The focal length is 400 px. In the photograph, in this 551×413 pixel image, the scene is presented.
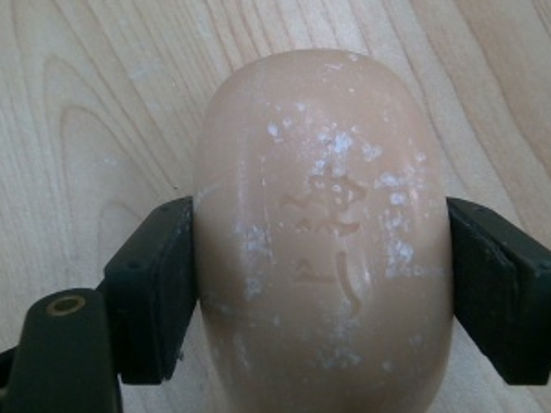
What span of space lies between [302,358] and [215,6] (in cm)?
9.6

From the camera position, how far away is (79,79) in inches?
4.45

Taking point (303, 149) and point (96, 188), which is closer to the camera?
point (303, 149)

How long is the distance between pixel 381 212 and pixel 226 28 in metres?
0.07

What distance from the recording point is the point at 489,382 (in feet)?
0.33

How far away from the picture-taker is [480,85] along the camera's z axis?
0.11 m

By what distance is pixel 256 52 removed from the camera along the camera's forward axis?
0.11 m

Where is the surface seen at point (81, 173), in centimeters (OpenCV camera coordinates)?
(-5.3, -0.9, 11.1)

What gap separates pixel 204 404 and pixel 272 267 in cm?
5.6

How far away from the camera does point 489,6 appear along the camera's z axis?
0.11m

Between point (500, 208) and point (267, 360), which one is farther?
point (500, 208)

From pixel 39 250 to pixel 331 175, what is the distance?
85 millimetres

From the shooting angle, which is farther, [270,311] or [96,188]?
[96,188]

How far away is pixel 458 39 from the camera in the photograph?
0.11 m

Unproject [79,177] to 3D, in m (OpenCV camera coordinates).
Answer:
(-0.054, -0.008, 0.111)

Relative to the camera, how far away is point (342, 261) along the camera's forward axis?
71 mm

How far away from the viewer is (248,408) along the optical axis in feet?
0.24

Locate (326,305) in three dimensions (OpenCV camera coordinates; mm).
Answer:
(9, 17, 70)

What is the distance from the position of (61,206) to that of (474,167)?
0.11m

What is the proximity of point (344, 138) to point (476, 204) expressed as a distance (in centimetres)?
5.0

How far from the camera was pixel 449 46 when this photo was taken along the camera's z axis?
0.11 m
